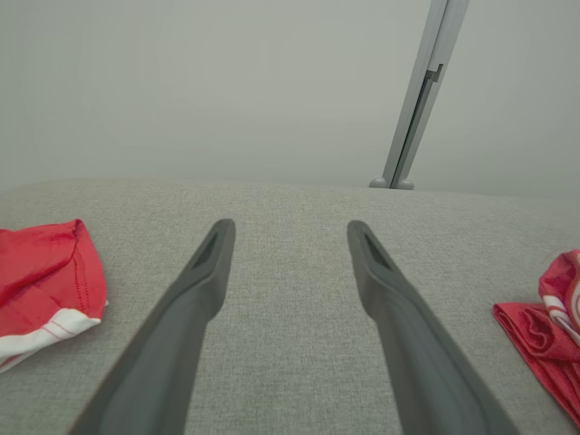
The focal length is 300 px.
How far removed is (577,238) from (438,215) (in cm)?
16.8

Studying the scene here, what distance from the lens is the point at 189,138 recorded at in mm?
656

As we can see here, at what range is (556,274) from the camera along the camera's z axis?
0.670 ft

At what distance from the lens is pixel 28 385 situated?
0.17 metres

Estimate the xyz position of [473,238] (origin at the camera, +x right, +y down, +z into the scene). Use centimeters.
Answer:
(20.2, 2.3, 31.6)

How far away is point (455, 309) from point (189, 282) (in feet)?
0.74

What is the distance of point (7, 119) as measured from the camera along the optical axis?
2.042ft

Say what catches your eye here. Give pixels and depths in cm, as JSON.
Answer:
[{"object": "garment", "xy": [567, 309], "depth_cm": 18.6}]

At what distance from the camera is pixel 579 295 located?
0.604 feet

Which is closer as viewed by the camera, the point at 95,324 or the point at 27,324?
the point at 27,324

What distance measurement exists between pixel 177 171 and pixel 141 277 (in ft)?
1.66

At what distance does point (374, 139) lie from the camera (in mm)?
665

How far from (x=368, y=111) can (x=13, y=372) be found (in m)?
0.65

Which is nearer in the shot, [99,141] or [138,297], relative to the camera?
[138,297]

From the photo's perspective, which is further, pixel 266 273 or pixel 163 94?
pixel 163 94

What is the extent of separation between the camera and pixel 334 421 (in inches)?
6.47

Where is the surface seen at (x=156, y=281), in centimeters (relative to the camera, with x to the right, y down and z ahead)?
(-10.5, 5.1, 23.7)

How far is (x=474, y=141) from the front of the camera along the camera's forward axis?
66.7 centimetres
